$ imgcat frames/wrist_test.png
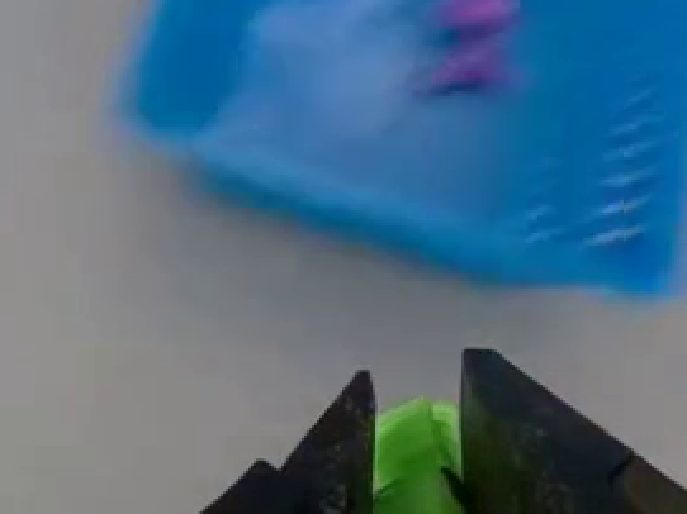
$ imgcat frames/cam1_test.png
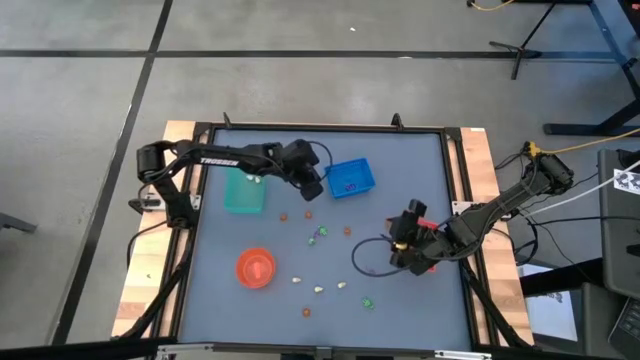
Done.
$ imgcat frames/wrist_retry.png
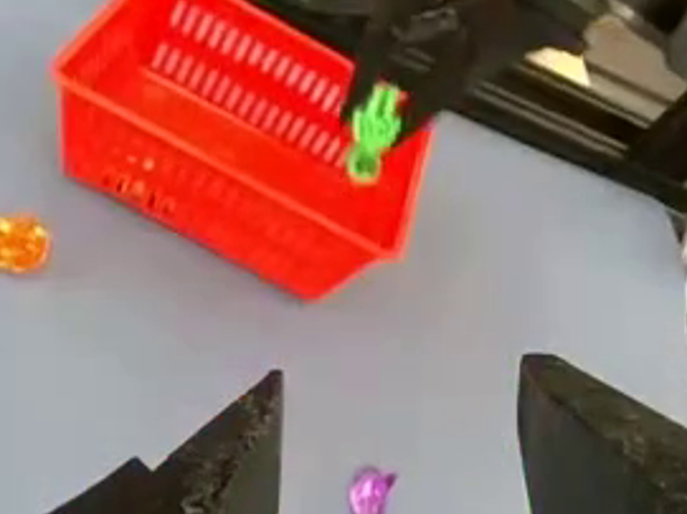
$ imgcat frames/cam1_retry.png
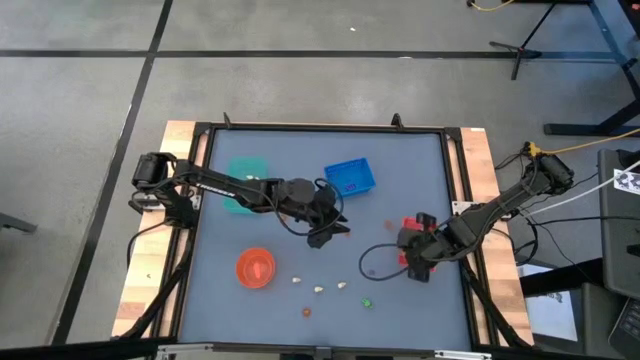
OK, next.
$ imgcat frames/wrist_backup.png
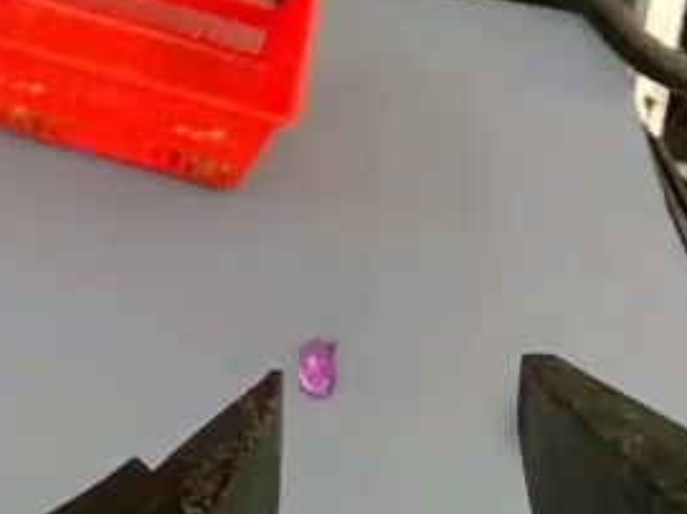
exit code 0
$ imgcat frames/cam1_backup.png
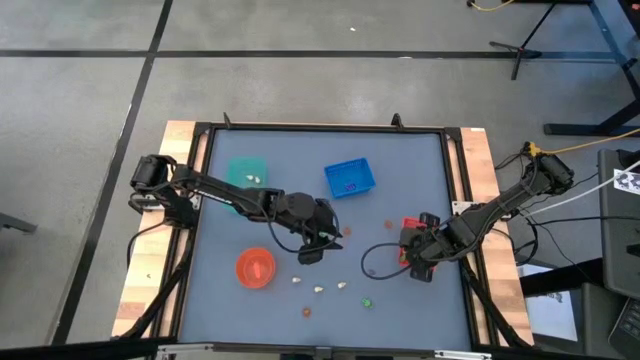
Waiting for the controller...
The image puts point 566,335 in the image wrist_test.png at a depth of 211 millimeters.
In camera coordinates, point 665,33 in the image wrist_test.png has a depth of 185 millimeters.
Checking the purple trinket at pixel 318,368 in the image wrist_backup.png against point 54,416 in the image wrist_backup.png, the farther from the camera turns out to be the purple trinket at pixel 318,368 in the image wrist_backup.png.
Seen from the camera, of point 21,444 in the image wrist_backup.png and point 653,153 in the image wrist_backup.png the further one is point 653,153 in the image wrist_backup.png.
